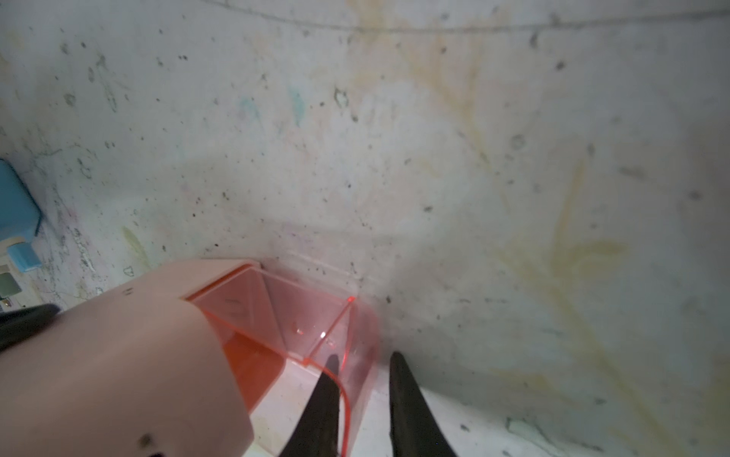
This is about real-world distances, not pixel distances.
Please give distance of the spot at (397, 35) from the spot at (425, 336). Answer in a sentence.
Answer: I get 8.3 centimetres.
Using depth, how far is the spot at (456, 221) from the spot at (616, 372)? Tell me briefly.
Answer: 5.4 centimetres or so.
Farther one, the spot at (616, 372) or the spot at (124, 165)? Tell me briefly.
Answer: The spot at (124, 165).
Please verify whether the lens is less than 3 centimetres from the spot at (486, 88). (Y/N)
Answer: N
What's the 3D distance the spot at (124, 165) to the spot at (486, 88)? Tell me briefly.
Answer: Looks like 17.0 centimetres.
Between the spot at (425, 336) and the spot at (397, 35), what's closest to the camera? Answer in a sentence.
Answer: The spot at (397, 35) is the nearer one.
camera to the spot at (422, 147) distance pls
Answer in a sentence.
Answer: Its depth is about 6.9 centimetres.
